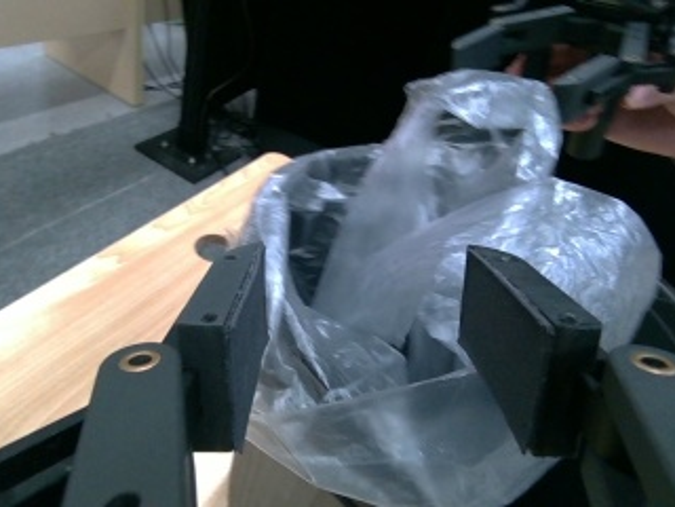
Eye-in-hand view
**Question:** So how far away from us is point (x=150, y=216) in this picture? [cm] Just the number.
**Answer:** 149.2

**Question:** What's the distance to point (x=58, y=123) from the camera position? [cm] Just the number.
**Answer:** 170.1

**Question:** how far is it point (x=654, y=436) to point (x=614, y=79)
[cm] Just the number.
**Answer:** 24.2

